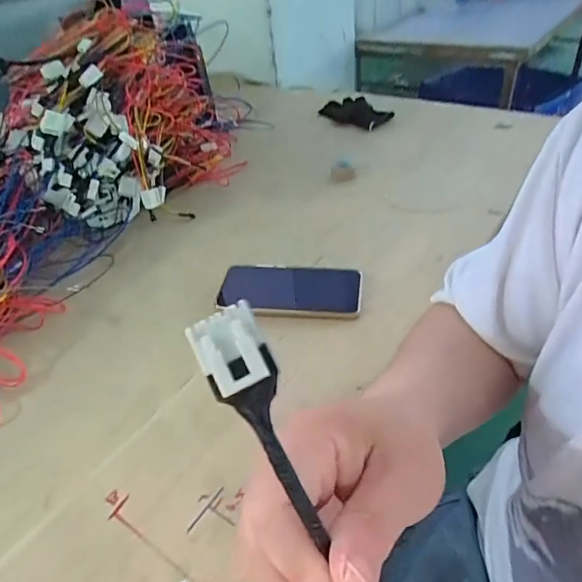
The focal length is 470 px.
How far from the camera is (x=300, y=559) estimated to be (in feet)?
0.485

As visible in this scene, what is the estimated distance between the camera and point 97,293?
22.52 inches

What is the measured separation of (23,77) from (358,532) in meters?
0.734

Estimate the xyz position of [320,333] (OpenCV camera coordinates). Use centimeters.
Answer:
(3.1, 4.5, 49.1)

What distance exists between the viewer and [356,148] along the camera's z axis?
793 mm

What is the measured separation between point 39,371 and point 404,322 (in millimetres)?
382

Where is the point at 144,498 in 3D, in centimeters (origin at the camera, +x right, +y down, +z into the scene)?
(-11.6, 16.5, 37.1)

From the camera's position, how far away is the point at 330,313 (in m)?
0.502

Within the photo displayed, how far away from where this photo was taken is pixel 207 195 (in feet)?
2.463

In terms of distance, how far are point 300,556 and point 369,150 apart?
74.2 cm

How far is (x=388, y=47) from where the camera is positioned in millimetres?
1603

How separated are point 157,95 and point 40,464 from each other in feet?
1.793

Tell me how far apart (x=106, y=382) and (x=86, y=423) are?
50 mm

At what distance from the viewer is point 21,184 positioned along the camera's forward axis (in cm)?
66.4

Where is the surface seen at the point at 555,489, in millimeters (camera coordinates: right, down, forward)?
(142, 106, 250)

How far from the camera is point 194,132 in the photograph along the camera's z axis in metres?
0.762

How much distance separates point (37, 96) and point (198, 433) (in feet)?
1.795

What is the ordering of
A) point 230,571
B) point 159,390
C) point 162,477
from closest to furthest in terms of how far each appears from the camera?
1. point 230,571
2. point 162,477
3. point 159,390

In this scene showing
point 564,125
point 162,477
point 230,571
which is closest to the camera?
point 564,125

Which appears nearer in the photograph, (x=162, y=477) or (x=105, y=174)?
(x=162, y=477)

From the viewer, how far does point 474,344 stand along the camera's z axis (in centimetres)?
32.6

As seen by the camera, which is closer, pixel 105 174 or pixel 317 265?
pixel 317 265
